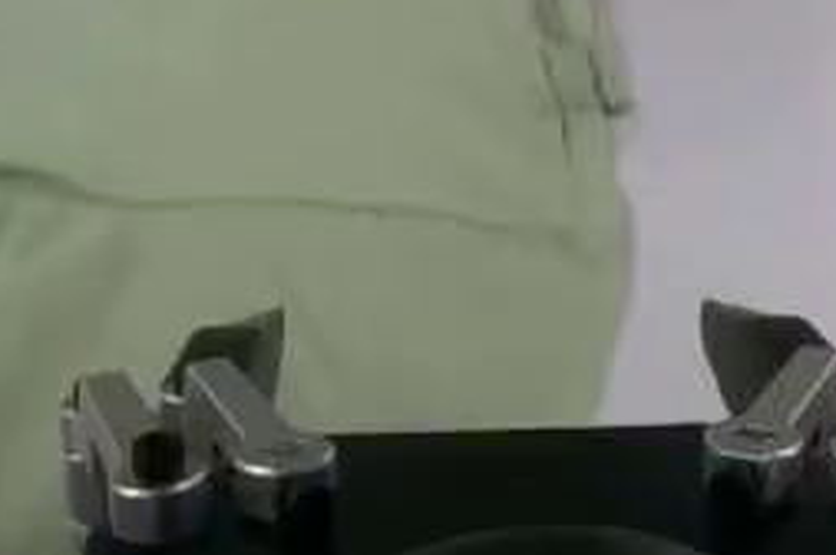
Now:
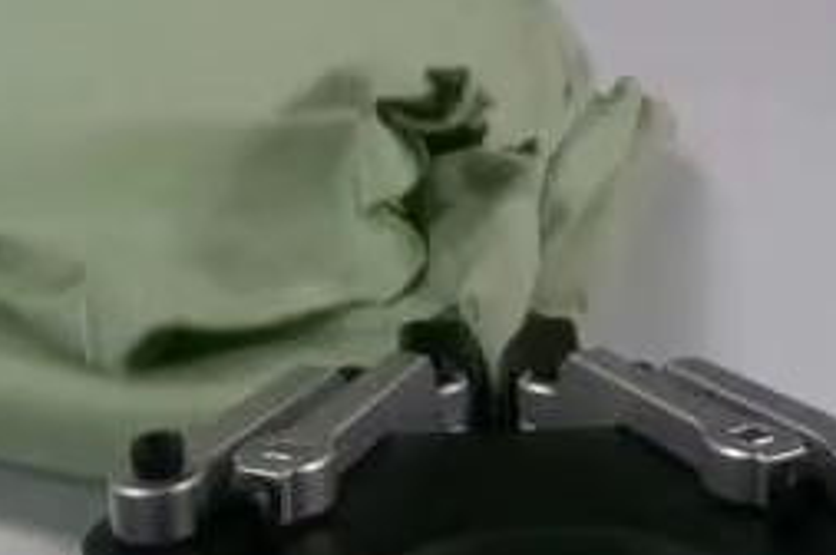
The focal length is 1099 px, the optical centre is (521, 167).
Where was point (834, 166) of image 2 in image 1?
[724, 50]
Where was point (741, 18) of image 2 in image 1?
out of view
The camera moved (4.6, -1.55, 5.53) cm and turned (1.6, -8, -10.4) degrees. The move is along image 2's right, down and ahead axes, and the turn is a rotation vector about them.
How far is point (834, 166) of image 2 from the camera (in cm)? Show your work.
Match in image 1: (724, 50)
Lens distortion: small
Without the rotation = (724, 50) rotated by (-1.6, 8, 10.4) degrees = (902, 131)
Shift in x = 902 - 834 = 68 px
Pixels from centre = 902 - 521 = 381 px
Depth = (focal length × move right - pixels from centre × move ahead) / shift = (1099 × 4.6 - 381 × 5.53) / 68 = (5055.4 - 2106.93) / 68 = 2948.47 / 68 = 43.4 cm
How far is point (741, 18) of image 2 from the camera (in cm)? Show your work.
Match in image 1: out of view, so can't triangulate
Estimated depth ≈ 53.7 cm
